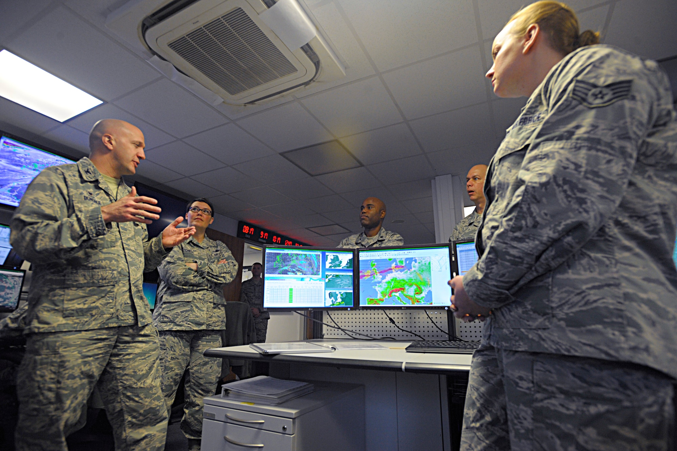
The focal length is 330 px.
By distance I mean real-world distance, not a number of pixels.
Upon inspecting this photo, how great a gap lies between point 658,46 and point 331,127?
237cm

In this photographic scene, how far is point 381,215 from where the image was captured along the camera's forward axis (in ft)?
9.78

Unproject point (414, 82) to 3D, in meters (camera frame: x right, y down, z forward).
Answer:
(0.58, -1.08, 2.51)

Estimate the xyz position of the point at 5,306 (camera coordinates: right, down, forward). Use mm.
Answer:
(-2248, 549, 2240)

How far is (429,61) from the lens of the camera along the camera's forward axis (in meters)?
2.29

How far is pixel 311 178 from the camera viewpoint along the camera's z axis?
14.0 ft

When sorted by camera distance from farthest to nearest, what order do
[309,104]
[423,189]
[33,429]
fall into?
[423,189] > [309,104] > [33,429]

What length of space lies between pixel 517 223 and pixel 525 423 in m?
0.34

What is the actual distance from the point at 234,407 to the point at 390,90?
2351mm

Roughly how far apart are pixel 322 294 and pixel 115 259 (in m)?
0.90

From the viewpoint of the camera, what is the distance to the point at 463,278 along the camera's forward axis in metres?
0.73

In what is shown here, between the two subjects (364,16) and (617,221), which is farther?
(364,16)

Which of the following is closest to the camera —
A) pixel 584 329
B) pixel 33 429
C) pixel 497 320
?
pixel 584 329

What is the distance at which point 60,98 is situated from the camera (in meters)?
2.71

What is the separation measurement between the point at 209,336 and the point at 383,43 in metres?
2.27

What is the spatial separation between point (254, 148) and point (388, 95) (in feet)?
5.05

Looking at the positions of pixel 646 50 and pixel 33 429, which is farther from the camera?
pixel 646 50

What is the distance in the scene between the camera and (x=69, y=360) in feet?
3.58

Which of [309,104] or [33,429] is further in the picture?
[309,104]

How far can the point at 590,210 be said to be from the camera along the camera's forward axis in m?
0.53

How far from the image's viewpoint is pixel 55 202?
3.95 feet

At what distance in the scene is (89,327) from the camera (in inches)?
45.4

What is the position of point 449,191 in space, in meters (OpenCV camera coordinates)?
(1.37, -0.42, 4.11)
